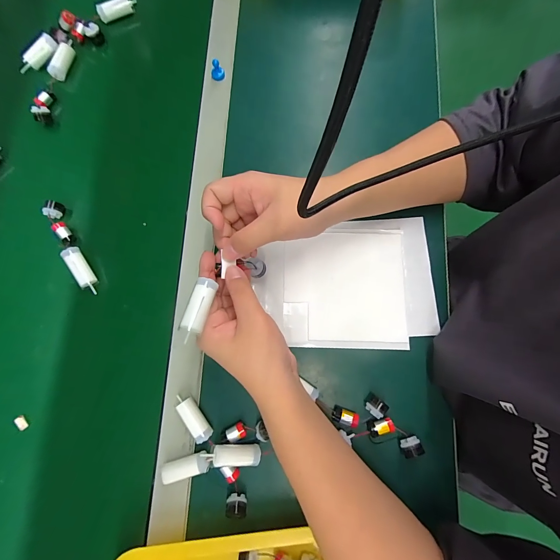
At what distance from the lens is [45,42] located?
1.408ft

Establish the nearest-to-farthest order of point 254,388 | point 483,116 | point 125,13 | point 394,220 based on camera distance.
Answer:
point 254,388 < point 483,116 < point 394,220 < point 125,13

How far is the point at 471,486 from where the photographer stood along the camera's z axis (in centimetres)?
39.9

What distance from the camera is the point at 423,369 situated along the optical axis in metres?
0.346

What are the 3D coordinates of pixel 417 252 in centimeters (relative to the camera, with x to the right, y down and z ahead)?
(17.3, -3.5, 37.1)

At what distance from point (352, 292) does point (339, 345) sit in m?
0.069

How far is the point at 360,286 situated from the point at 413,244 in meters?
0.086

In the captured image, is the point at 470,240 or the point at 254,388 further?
the point at 470,240

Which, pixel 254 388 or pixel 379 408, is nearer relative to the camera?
pixel 254 388

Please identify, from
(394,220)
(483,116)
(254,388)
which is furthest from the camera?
(394,220)

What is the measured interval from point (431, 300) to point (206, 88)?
42.7cm

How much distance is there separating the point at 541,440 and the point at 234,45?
56.6cm

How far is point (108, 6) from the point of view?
0.446 metres

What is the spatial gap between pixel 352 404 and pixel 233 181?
0.911 ft

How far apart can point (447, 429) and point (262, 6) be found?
2.055 ft

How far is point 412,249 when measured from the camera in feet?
1.224

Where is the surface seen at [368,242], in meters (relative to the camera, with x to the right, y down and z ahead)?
(0.113, -0.048, 0.377)

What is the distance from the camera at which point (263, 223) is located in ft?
0.907

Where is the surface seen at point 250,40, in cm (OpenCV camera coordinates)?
(-4.3, -34.9, 43.0)

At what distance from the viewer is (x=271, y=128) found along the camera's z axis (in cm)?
43.1

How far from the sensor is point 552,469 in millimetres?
211

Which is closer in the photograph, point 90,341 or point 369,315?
point 369,315

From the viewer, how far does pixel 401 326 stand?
35.8 cm
